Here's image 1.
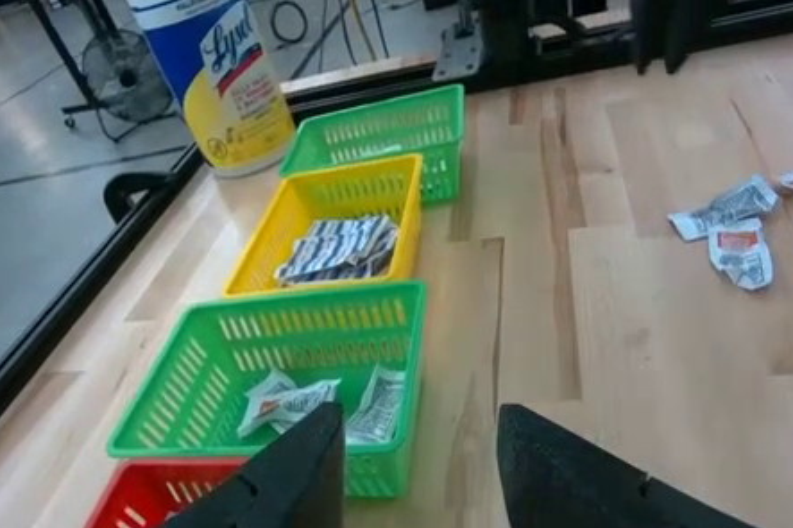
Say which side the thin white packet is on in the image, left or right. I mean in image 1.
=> right
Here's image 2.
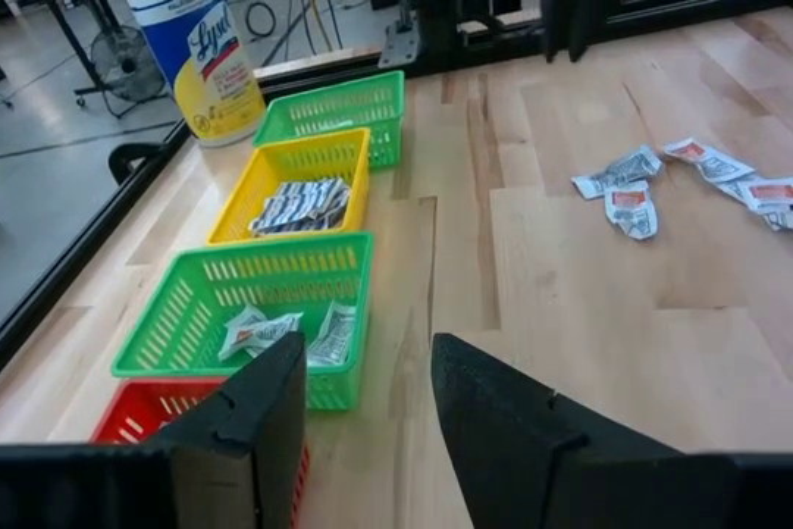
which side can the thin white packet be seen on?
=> right
